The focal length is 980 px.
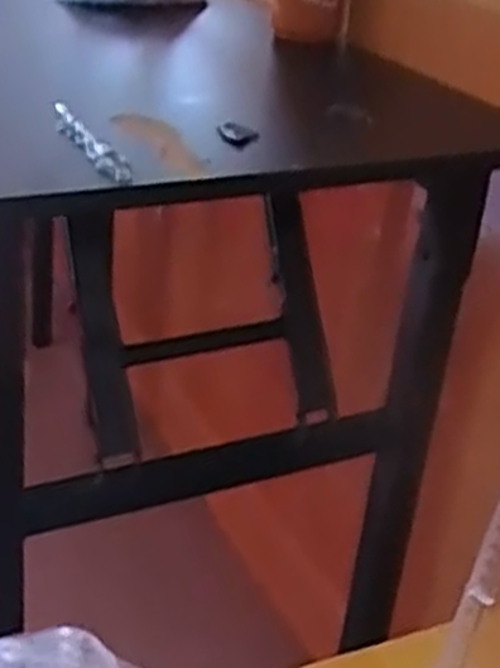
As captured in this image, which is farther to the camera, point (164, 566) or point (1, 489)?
point (164, 566)

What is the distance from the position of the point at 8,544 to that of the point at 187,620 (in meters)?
0.177

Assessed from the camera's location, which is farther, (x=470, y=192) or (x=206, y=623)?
(x=206, y=623)

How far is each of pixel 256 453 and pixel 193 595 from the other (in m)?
0.128

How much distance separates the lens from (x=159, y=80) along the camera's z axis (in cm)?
101.3

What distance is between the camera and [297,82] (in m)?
1.028

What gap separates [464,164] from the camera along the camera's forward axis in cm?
70.4

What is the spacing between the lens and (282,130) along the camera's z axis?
1075mm

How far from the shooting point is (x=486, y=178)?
2.350 ft

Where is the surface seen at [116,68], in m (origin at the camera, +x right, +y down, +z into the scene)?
(-0.133, -0.266, 0.966)

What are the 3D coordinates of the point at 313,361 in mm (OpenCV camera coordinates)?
(50, 21, 785)

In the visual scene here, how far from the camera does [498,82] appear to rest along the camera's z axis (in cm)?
91.5

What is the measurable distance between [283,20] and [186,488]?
47.3cm

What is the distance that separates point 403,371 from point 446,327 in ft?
0.160

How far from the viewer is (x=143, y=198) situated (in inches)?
22.77

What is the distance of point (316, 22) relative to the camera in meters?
0.945

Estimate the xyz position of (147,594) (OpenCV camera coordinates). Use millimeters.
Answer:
(-79, 199, 762)

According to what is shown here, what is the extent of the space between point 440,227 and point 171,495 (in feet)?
0.928

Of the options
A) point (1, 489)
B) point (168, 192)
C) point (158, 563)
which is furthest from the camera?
point (158, 563)

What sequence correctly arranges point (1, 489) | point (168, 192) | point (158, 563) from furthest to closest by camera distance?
point (158, 563) → point (1, 489) → point (168, 192)

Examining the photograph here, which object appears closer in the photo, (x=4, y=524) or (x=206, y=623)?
(x=4, y=524)

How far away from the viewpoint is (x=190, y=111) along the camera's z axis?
1078 mm

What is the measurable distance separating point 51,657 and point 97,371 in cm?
38.4
